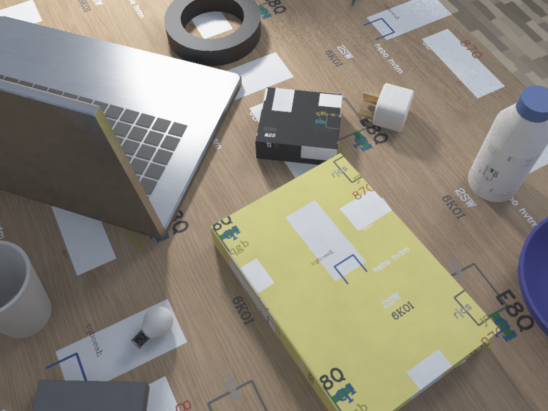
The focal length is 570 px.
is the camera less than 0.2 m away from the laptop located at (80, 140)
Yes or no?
no
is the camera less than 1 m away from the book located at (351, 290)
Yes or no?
yes
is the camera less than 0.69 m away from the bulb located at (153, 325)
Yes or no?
yes
